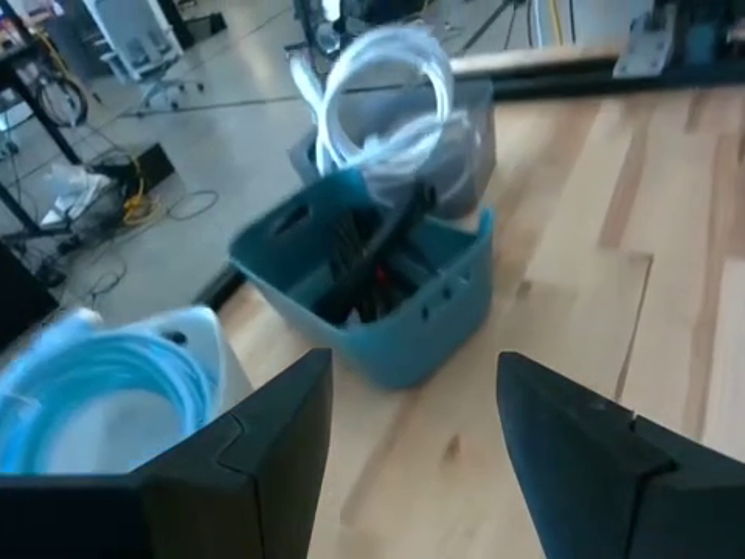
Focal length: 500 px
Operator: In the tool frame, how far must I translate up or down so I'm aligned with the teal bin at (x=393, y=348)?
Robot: down by 9.1 cm
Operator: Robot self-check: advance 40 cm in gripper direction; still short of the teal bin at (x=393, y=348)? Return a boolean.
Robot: false
